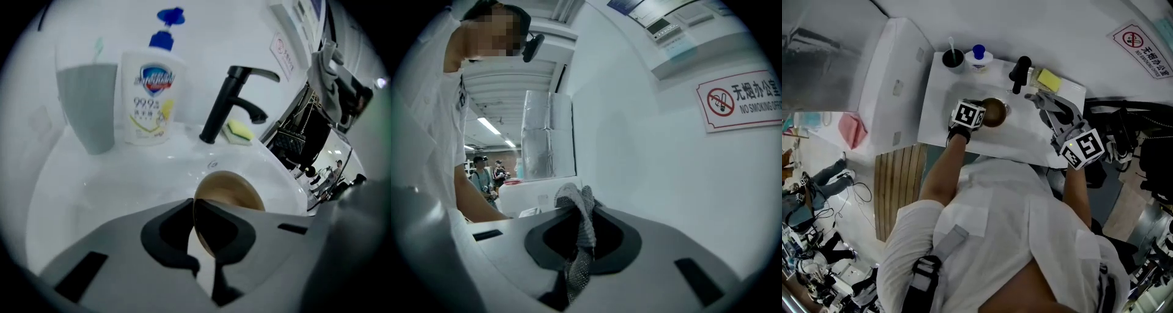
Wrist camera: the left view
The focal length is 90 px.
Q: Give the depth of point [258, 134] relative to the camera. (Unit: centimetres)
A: Around 47.4 centimetres.
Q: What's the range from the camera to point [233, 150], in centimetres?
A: Roughly 23.7 centimetres.
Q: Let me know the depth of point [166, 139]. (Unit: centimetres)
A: Approximately 15.7 centimetres.
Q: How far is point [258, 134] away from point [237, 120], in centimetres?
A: It's about 24.5 centimetres.
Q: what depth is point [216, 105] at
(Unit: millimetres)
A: It's roughly 170 millimetres from the lens.
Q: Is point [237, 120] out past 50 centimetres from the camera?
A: No.
